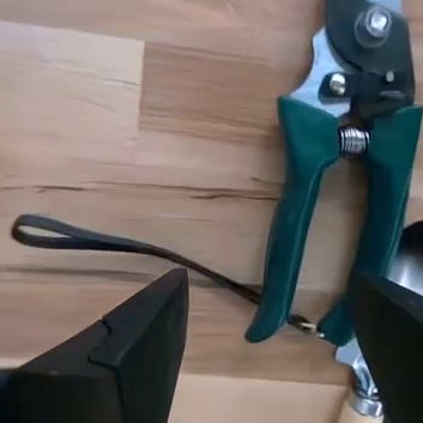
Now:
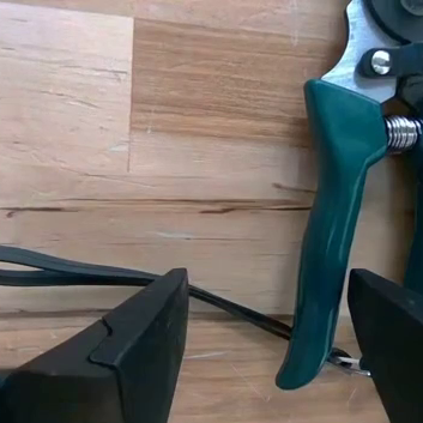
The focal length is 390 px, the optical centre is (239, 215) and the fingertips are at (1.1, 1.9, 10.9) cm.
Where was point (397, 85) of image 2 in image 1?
[351, 103]
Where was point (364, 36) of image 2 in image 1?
[326, 62]
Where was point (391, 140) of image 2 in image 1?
[343, 148]
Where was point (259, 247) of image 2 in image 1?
[237, 228]
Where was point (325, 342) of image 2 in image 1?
[283, 307]
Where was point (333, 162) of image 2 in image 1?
[295, 163]
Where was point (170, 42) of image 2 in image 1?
[172, 61]
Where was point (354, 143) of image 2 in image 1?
[312, 148]
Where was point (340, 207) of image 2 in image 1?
[300, 200]
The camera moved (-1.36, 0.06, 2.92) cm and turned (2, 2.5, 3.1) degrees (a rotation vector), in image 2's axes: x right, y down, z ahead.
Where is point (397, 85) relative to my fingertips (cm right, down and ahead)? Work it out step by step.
Match in image 1: (351, 103)
Lens distortion: small
Without the rotation = (351, 103) rotated by (-2, -2.5, -3.1) degrees = (326, 113)
Parallax in x = 326 − 397 = -71 px
Pixels from centre = 326 − 239 = 87 px
Depth = (focal length × move right − pixels from centre × move ahead) ÷ parallax = (390 × (-1.36) − 87 × 2.92) ÷ (-71) = (-530.4 − 254.04) ÷ (-71) = -784.44 ÷ (-71) = 11.0 cm
Right of the camera = (x − centre x) × depth ÷ focal length = (397 − 239) × 11.0 ÷ 390 = 4.5 cm
Down from the camera = (y − centre y) × depth ÷ focal length = (85 − 215) × 11.0 ÷ 390 = -3.7 cm
Offset = (right, down, depth) − fingertips = (4.5, -3.7, 11.0) − (1.1, 1.9, 10.9) = (3.4, -5.6, 0.1) cm
Between the fingers? no
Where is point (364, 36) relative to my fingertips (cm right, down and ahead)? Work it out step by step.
Match in image 1: (326, 62)
Lens distortion: small
Without the rotation = (326, 62) rotated by (-2, -2.5, -3.1) degrees = (299, 75)
Parallax in x = 299 − 364 = -65 px
Pixels from centre = 299 − 239 = 60 px
Depth = (focal length × move right − pixels from centre × move ahead) ÷ parallax = (390 × (-1.36) − 60 × 2.92) ÷ (-65) = (-530.4 − 175.2) ÷ (-65) = -705.6 ÷ (-65) = 10.9 cm
Right of the camera = (x − centre x) × depth ÷ focal length = (364 − 239) × 10.9 ÷ 390 = 3.5 cm
Down from the camera = (y − centre y) × depth ÷ focal length = (36 − 215) × 10.9 ÷ 390 = -5.0 cm
Offset = (right, down, depth) − fingertips = (3.5, -5.0, 10.9) − (1.1, 1.9, 10.9) = (2.4, -6.9, 0.0) cm
Between the fingers? no
